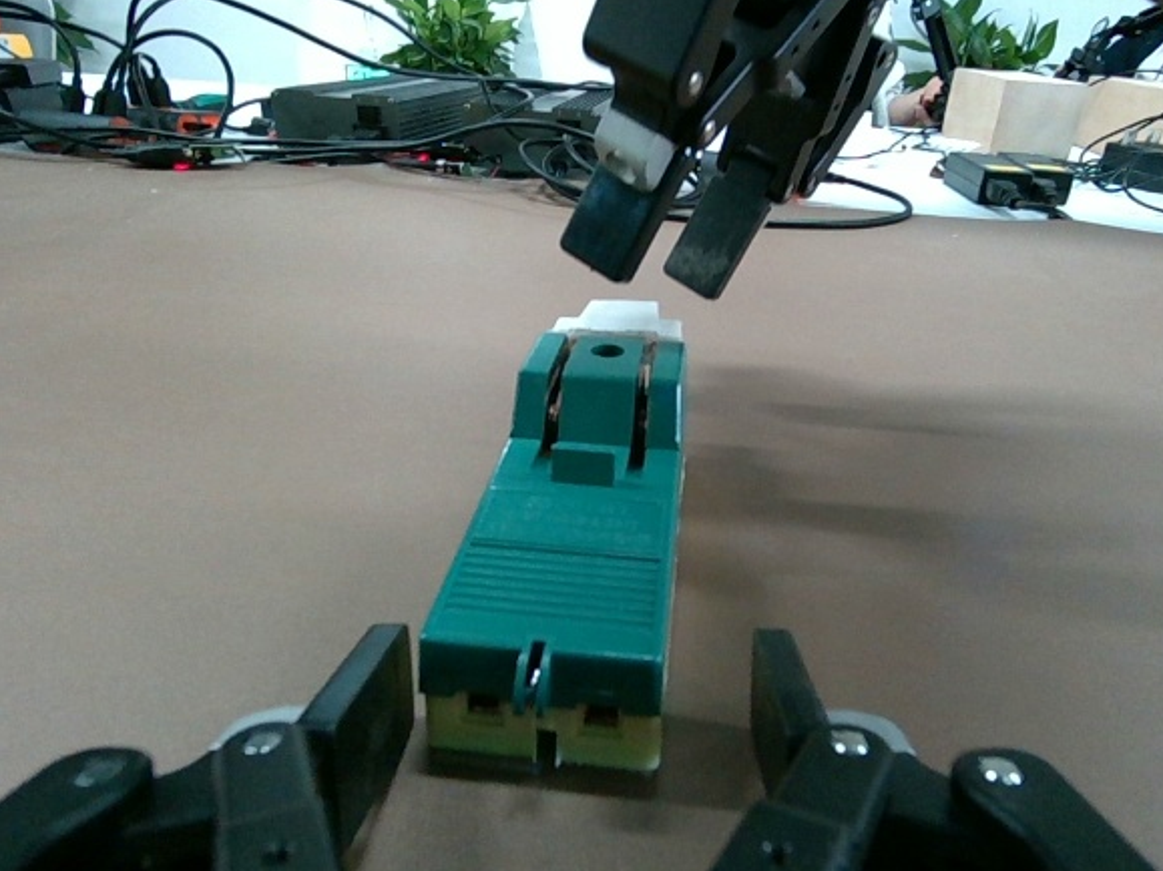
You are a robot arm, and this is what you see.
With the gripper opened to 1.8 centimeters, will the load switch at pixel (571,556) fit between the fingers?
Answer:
No
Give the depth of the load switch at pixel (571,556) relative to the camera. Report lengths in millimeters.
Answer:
156
